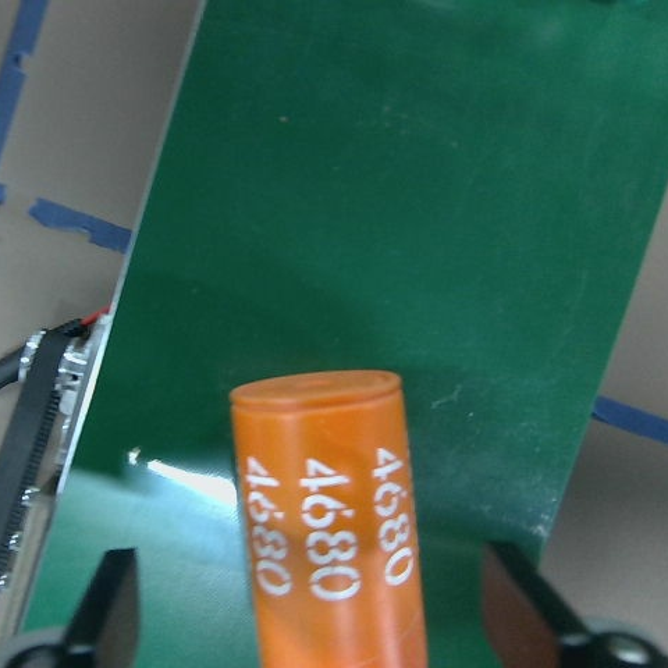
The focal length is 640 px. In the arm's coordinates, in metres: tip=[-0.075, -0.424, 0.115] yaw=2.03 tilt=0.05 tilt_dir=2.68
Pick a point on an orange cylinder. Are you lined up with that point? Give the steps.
Orange cylinder: at (330, 529)
Spot straight below the gripper: (305, 567)
Gap right in the picture ≈ 0.005 m
Gap up in the picture ≈ 0.013 m
Picture right, in the arm's axes = (cos(yaw), sin(yaw)) = (cos(2.03), sin(2.03)) = (-0.443, 0.896)
Picture up, in the arm's axes = (-sin(yaw), cos(yaw)) = (-0.896, -0.443)
Move = gap right · picture right + gap up · picture up = 0.005 · (-0.443, 0.896) + 0.013 · (-0.896, -0.443) = (-0.014, -0.001) m
Target = tip + move = (-0.075, -0.424) + (-0.014, -0.001) = (-0.089, -0.425) m
Distance to move = √((-0.014)² + (-0.001)²) = 0.014 m
Lined up (within 0.02 m)? 0.014 < 0.02, so yes
